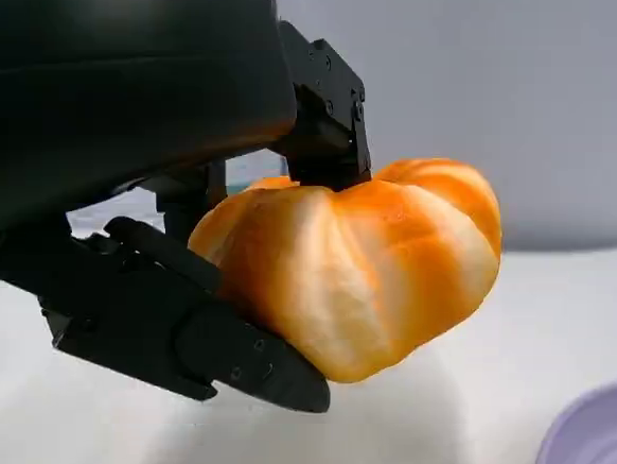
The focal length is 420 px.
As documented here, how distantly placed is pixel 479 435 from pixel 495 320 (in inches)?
4.20

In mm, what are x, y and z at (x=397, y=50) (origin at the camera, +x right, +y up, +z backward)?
(74, 153, -352)

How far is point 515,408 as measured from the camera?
0.733ft

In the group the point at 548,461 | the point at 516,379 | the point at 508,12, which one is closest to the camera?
the point at 548,461

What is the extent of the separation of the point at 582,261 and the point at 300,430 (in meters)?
0.303

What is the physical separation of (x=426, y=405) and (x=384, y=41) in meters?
0.283

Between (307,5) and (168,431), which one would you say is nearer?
(168,431)

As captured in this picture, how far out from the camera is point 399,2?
0.337 meters

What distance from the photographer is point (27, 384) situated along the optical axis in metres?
0.257

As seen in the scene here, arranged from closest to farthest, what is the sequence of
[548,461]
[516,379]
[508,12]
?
1. [548,461]
2. [516,379]
3. [508,12]

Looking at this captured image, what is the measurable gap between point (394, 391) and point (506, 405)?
0.060 meters

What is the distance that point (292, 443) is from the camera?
0.210 metres

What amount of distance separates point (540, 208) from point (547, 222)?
16mm

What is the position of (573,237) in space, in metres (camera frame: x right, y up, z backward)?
(0.243, -0.005, -0.384)

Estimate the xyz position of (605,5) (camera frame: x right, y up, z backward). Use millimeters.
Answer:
(220, 168, -312)

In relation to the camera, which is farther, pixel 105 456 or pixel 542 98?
pixel 542 98

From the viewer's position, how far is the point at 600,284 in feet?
1.100

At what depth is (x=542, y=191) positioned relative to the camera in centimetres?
37.4

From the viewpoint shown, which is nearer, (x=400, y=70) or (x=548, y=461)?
(x=548, y=461)

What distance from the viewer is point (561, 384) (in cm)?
23.8

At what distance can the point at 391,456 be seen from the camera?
20.1cm

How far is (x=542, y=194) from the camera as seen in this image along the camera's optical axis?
374 mm

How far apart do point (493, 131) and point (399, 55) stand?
104mm
